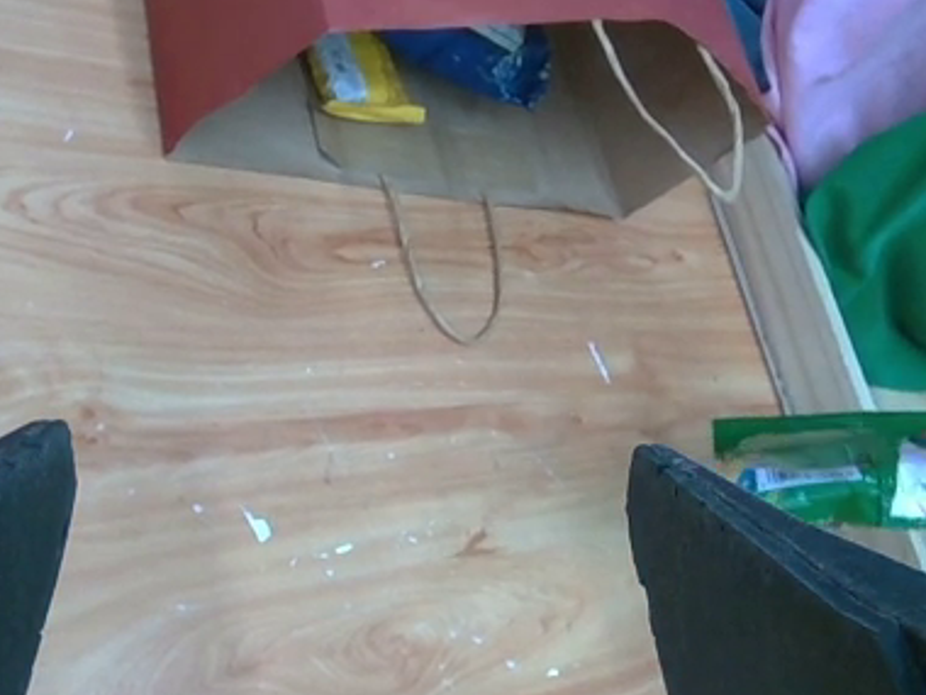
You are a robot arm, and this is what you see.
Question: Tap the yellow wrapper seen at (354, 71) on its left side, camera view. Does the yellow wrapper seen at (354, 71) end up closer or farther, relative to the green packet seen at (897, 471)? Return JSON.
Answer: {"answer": "closer"}

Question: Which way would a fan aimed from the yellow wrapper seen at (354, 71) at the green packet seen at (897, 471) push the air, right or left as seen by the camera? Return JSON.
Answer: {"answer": "right"}

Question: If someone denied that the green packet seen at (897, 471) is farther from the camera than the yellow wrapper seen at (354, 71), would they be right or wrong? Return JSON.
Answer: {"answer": "right"}

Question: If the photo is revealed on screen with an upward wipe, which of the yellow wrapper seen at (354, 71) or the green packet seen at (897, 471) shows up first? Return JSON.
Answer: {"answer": "the green packet"}

